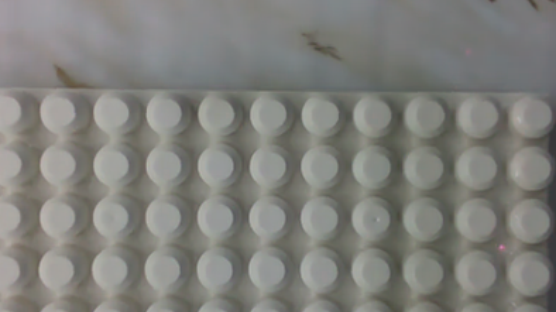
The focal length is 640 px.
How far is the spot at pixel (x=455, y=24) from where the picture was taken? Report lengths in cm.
42.9 centimeters
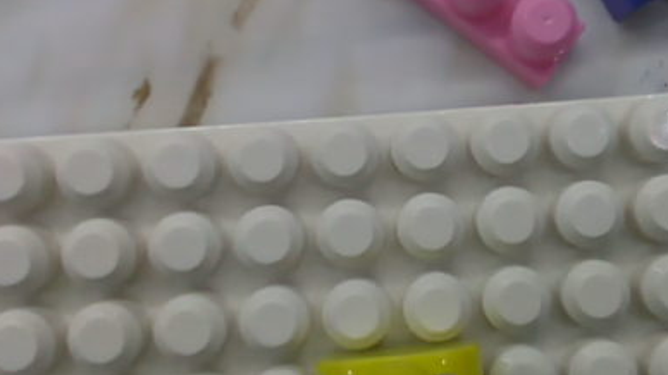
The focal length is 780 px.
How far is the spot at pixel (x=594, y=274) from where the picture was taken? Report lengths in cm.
29.6 centimeters
